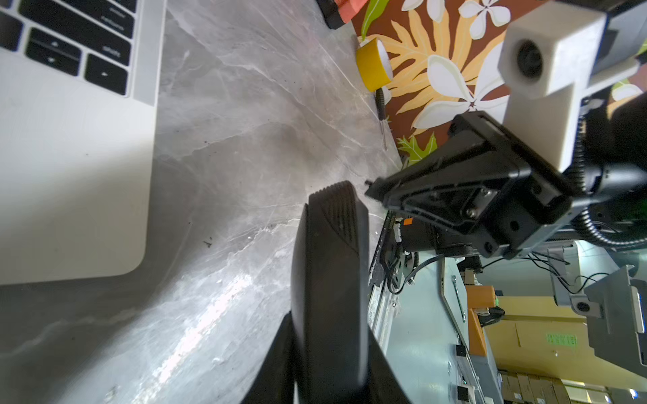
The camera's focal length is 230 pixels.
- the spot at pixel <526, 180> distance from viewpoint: 15.1 centimetres
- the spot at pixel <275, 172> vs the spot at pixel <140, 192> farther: the spot at pixel <275, 172>
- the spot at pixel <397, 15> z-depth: 54.1 centimetres
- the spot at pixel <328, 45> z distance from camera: 38.9 centimetres
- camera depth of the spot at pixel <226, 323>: 16.0 centimetres
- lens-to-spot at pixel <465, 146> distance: 16.5 centimetres
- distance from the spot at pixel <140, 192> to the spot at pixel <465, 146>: 21.2 centimetres
